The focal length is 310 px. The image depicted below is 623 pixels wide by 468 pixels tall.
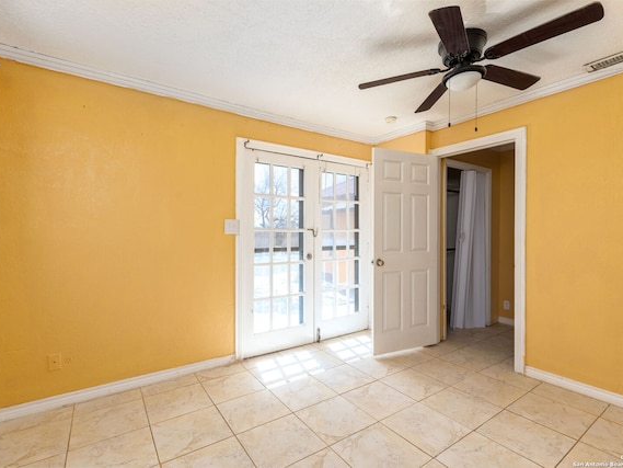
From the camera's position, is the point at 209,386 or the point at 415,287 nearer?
the point at 209,386

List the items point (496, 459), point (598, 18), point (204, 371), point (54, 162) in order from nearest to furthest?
point (598, 18)
point (496, 459)
point (54, 162)
point (204, 371)

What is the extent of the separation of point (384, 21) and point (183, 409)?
271 cm

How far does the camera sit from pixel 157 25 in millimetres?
1780

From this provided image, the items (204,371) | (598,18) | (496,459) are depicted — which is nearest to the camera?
(598,18)

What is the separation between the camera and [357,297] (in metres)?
3.81

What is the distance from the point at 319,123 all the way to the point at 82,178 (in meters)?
2.15

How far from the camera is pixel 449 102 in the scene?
2.78m

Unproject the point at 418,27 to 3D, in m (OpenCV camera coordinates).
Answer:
(0.61, -1.16, 1.76)

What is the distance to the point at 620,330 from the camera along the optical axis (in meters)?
2.13

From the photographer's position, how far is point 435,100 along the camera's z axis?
2.14m

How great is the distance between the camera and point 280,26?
177 centimetres

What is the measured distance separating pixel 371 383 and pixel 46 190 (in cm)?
272

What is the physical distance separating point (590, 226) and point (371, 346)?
2.07m

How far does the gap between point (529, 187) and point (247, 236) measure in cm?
246

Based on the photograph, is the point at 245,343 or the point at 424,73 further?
the point at 245,343

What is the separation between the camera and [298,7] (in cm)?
161

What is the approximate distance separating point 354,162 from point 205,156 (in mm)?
1709

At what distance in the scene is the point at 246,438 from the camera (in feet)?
6.04

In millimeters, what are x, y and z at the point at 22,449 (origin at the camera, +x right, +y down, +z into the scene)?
(-1595, 1190, 1762)

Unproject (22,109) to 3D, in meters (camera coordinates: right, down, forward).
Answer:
(-1.88, -0.81, 2.07)

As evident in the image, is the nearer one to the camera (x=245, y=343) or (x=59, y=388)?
(x=59, y=388)

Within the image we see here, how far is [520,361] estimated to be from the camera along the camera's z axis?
8.59 feet
